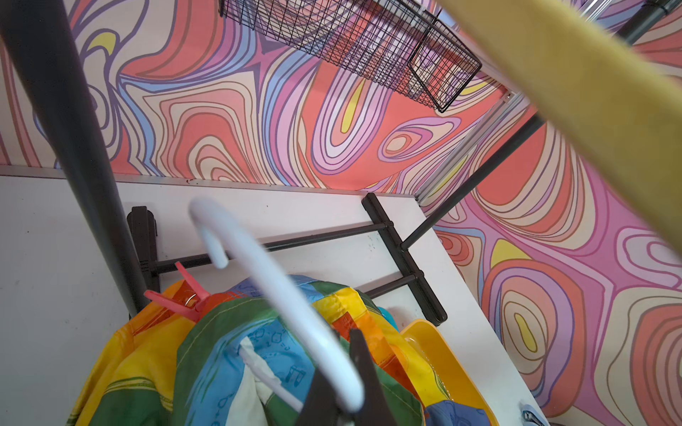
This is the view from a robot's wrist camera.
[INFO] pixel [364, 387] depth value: 66 mm
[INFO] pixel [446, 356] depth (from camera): 503 mm
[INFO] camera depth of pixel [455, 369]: 490 mm
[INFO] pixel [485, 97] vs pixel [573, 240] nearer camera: pixel [573, 240]
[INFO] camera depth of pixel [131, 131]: 444 mm
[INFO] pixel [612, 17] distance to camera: 553 mm
